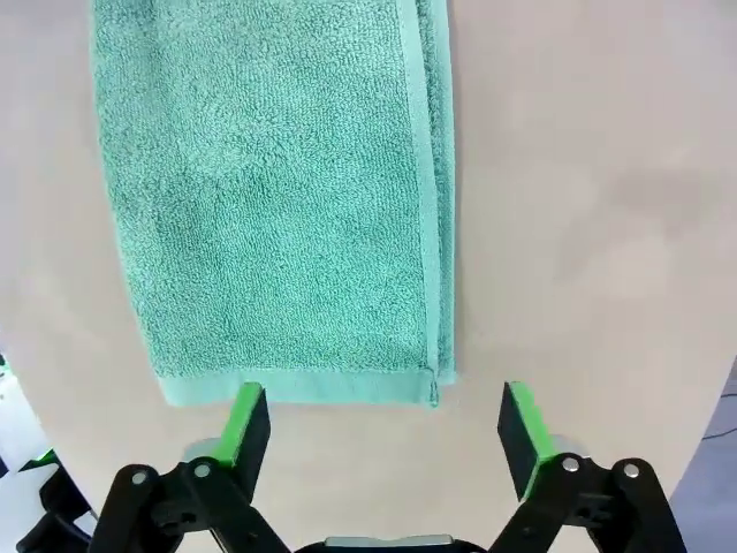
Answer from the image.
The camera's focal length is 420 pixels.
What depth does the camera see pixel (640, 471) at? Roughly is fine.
Around 9 cm
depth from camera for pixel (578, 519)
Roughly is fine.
Around 9 cm
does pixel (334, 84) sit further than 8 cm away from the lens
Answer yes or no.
Yes
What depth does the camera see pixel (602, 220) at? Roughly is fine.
Around 16 cm
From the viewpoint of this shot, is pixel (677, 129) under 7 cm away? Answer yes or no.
No
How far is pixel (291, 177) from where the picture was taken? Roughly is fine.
Around 18 cm
